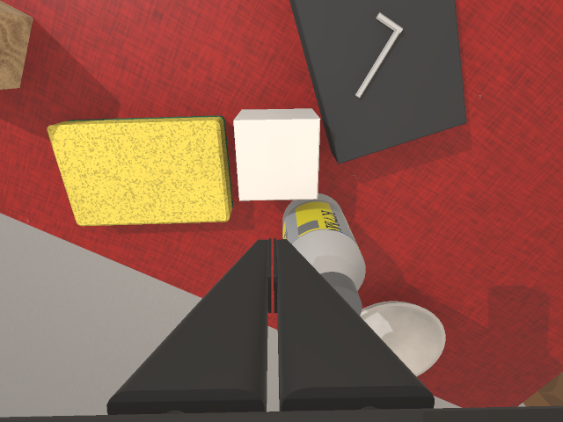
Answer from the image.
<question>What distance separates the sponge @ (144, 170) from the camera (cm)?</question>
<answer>Approximately 22 centimeters.</answer>
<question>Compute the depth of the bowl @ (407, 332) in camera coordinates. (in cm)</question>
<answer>31 centimeters, roughly.</answer>
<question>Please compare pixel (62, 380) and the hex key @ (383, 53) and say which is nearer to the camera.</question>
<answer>The closer one is the hex key @ (383, 53).</answer>
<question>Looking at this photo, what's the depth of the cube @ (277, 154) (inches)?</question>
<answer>It's roughly 8 inches from the lens.</answer>
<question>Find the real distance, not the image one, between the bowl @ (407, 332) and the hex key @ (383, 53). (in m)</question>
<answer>Best guess: 0.25 meters.</answer>
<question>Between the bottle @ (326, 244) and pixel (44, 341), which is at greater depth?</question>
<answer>Looks like pixel (44, 341).</answer>
